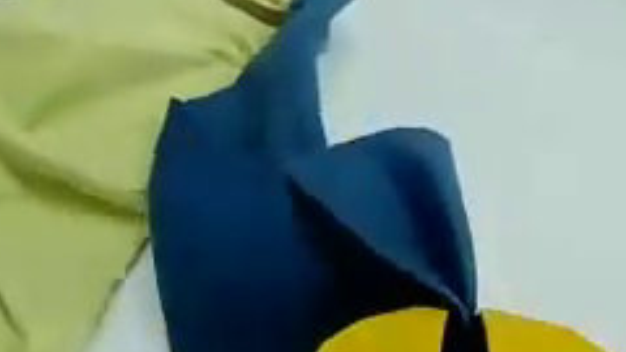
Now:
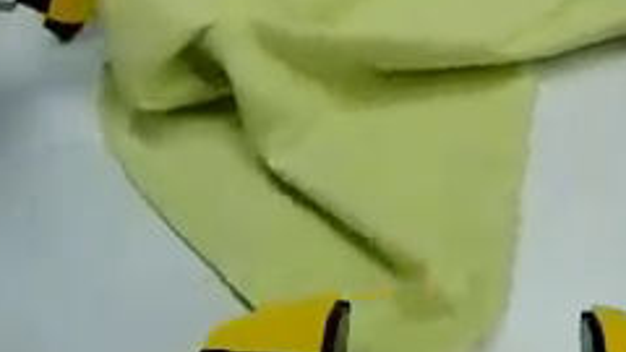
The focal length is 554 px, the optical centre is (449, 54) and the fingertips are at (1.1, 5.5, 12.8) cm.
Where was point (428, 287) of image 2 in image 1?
[27, 349]
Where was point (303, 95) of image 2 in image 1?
out of view
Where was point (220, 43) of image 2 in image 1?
out of view
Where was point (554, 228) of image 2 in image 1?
[116, 340]
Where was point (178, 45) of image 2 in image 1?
out of view
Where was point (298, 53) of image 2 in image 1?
[1, 148]
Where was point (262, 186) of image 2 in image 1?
out of view
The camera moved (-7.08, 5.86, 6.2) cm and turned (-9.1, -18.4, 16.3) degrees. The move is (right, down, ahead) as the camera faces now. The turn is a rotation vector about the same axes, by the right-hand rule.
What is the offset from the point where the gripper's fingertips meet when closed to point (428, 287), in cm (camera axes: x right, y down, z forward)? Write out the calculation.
Same point in image 1: (27, 349)
Lens distortion: too large to triangulate
Depth by eye ≈ 15.0 cm
Right of the camera ≈ -0.6 cm
Down from the camera ≈ 6.7 cm
Offset = (right, down, depth) − fingertips = (-0.6, 6.7, 15.0) − (1.1, 5.5, 12.8) = (-1.7, 1.2, 2.2) cm
Would closing now pinch that exact spot? no
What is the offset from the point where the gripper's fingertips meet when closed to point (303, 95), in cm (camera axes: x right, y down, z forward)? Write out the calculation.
Same point in image 1: out of view, so can't triangulate
Depth by eye ≈ 20.6 cm
Right of the camera ≈ -5.6 cm
Down from the camera ≈ 1.5 cm
Offset = (right, down, depth) − fingertips = (-5.6, 1.5, 20.6) − (1.1, 5.5, 12.8) = (-6.7, -4.0, 7.8) cm
Would closing now pinch that exact spot? no
